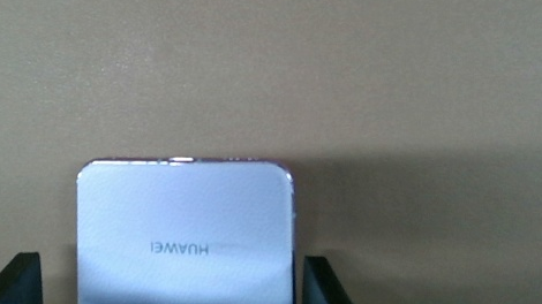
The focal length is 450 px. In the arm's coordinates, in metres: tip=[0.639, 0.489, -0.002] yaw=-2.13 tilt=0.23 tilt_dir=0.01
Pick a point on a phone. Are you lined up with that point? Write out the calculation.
Phone: pixel (187, 270)
Going straight down, the gripper lands at: (176, 266)
Error right in the image ≈ 0.007 m
Error up in the image ≈ 0.003 m
Image right, in the arm's axes = (cos(yaw), sin(yaw)) = (cos(-2.13), sin(-2.13)) = (-0.531, -0.848)
Image up, in the arm's axes = (-sin(yaw), cos(yaw)) = (0.848, -0.531)
Move = error right × image right + error up × image up = 0.007 × (-0.531, -0.848) + 0.003 × (0.848, -0.531) = (-0.001, -0.008) m
Target = tip + move = (0.639, 0.489) + (-0.001, -0.008) = (0.638, 0.481) m
Length of the move = √((-0.001)² + (-0.008)²) = 0.008 m
Lined up (within 0.02 m)? 0.008 < 0.02, so yes
